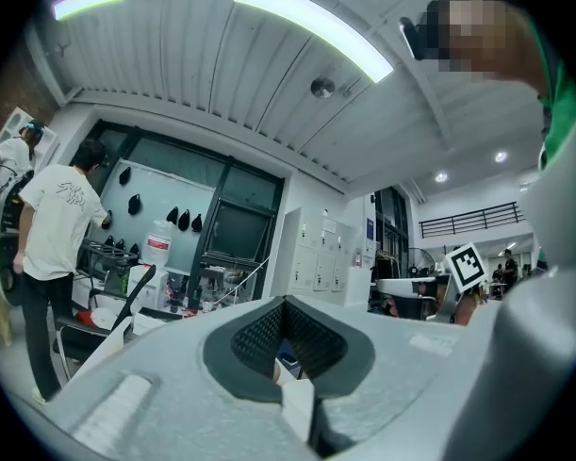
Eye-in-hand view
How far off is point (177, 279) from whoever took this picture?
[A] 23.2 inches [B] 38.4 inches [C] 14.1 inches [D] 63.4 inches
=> D
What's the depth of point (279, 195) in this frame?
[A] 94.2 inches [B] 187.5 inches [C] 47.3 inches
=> A
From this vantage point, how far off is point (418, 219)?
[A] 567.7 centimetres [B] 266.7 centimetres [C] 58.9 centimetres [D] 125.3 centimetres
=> A
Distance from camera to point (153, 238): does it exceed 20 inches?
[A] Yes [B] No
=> A
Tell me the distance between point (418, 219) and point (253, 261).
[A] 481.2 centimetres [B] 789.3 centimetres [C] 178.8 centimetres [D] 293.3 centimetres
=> B
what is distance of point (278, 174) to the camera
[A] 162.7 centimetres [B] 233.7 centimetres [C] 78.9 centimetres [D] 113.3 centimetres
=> B
